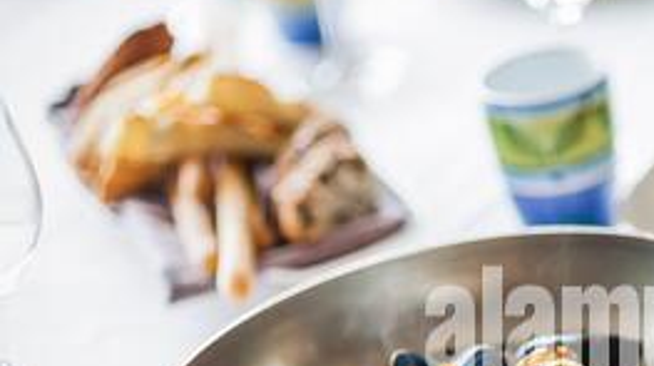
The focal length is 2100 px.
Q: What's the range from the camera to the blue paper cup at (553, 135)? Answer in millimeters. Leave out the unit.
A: 1152
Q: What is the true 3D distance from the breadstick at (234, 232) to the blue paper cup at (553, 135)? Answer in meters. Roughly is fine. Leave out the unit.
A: 0.20
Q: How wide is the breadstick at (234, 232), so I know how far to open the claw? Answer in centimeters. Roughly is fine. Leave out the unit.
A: 2
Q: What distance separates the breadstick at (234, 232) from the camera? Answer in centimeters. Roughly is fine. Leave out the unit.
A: 120
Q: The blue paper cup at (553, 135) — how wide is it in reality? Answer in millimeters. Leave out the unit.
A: 65
